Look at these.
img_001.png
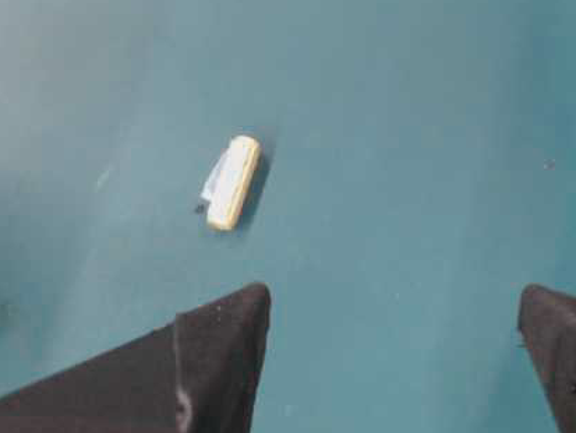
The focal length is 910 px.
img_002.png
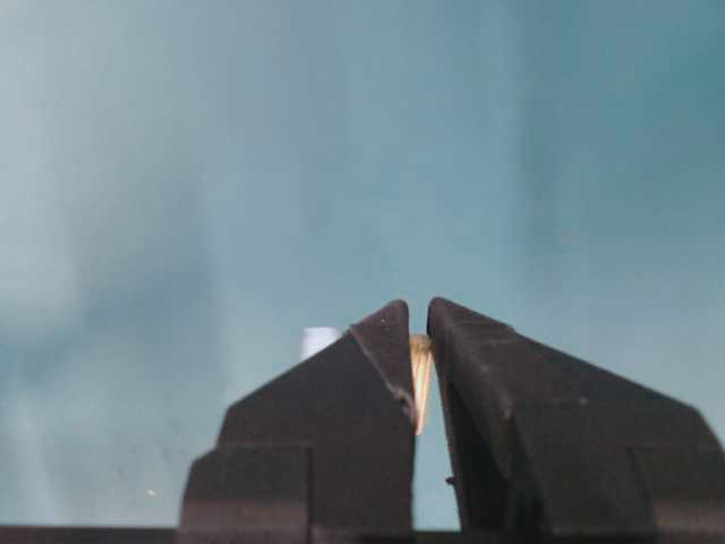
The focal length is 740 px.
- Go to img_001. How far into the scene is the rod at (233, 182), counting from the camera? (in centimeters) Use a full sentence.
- Measured from the camera, the rod at (233, 182) is 22.6cm away.
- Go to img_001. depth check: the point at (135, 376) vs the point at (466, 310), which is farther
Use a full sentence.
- As for the point at (135, 376) and the point at (466, 310), the farther away is the point at (466, 310).
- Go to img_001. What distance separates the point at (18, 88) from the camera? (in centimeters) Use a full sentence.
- The point at (18, 88) appears at a camera distance of 23.6cm.
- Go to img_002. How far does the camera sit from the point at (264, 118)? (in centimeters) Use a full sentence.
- The estimated depth of the point at (264, 118) from the camera is 21.6cm.
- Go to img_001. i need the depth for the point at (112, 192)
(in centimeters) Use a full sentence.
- From the look of it, the point at (112, 192) is 23.1cm from the camera.
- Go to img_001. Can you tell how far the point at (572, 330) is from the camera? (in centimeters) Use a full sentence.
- The distance between the lens and the point at (572, 330) is 13.1cm.
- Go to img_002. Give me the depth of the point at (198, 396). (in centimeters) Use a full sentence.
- The distance between the lens and the point at (198, 396) is 23.9cm.
